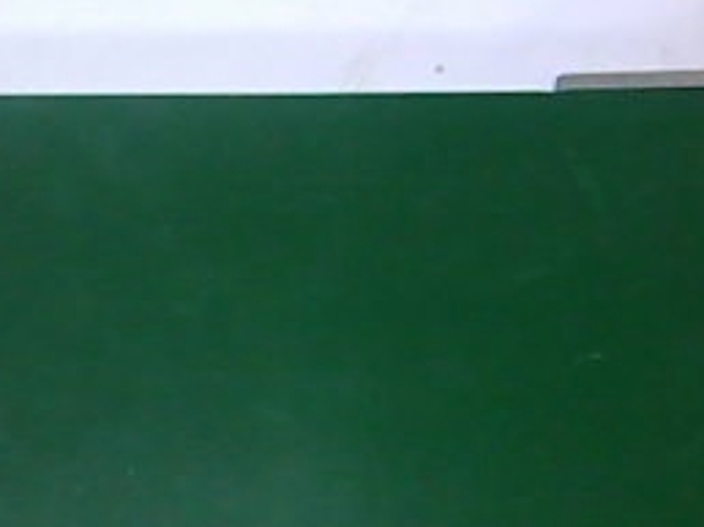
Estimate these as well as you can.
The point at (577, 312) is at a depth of 0.294m.
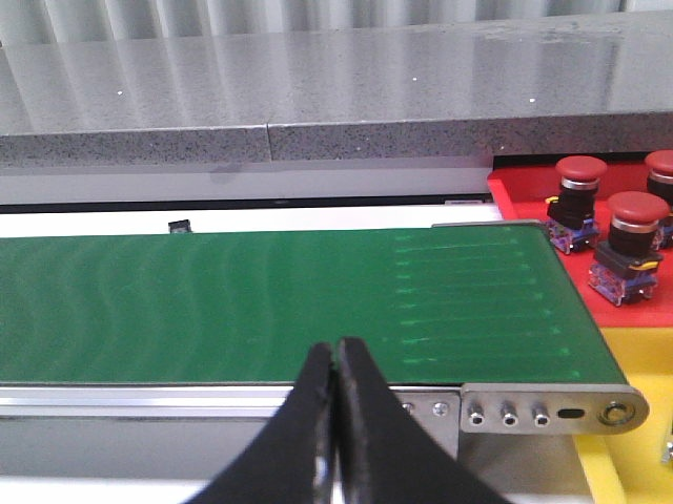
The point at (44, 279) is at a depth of 0.347m.
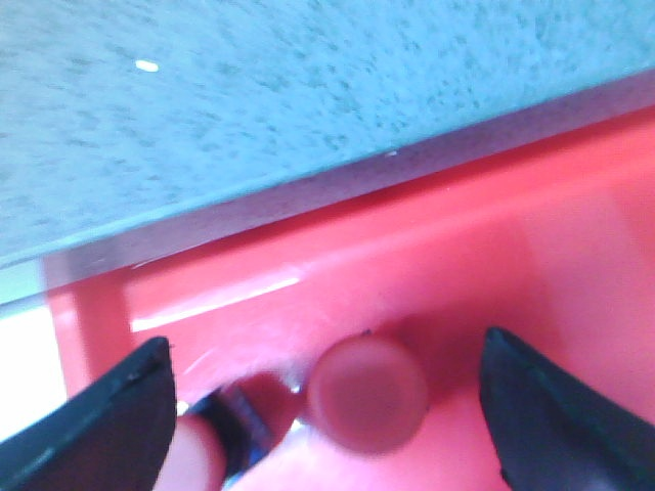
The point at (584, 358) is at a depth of 0.223m.
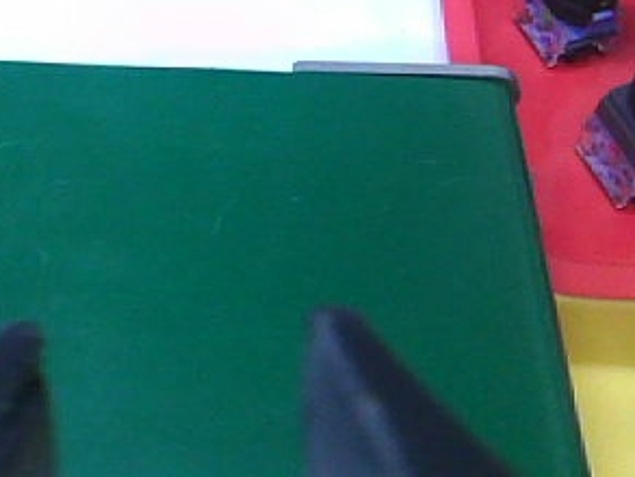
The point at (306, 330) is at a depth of 0.325m.
